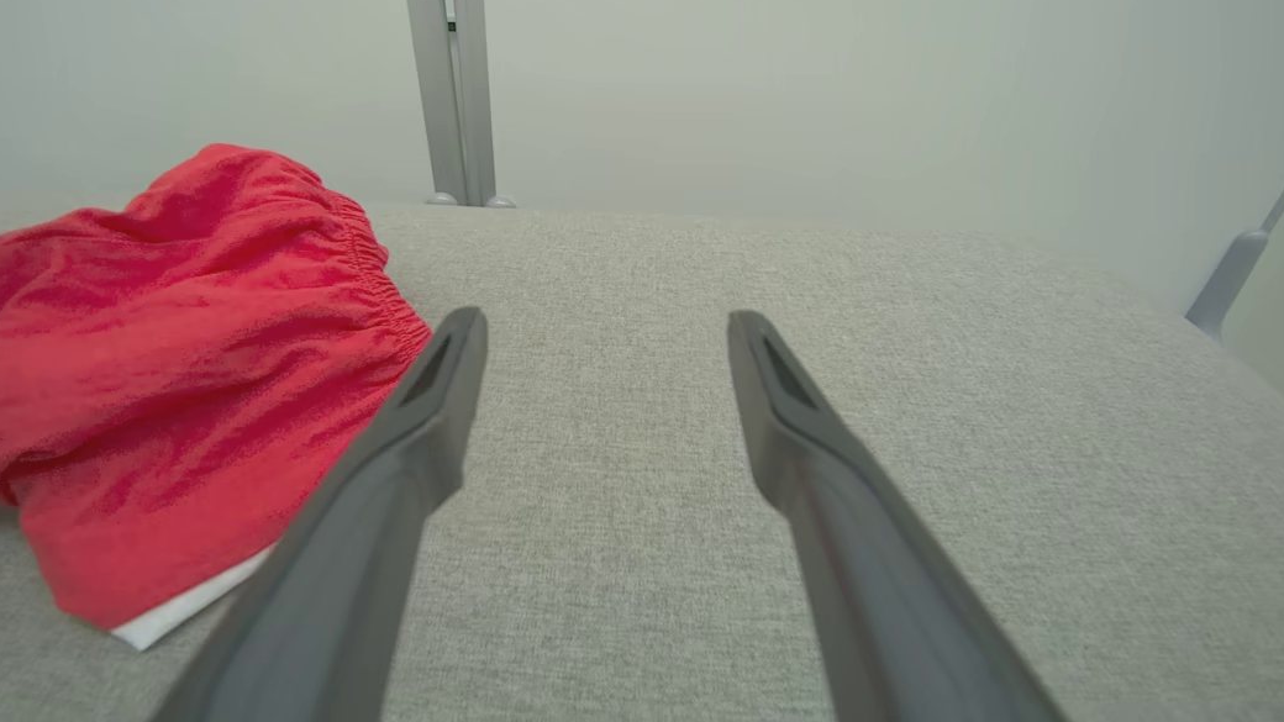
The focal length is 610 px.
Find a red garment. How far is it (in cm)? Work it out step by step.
Location: (148, 361)
Edge pixels: (23, 530), (290, 161)
Size in pixels = sqrt((290 - 23)^2 + (530 - 161)^2) = 455 px
Physical size: about 15.1 cm
Depth = focal length * physical size / size in pixels = 610 * 15.1 / 455 = 20.2 cm
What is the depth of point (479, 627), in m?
0.18
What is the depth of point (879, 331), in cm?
30.6
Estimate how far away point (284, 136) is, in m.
0.71
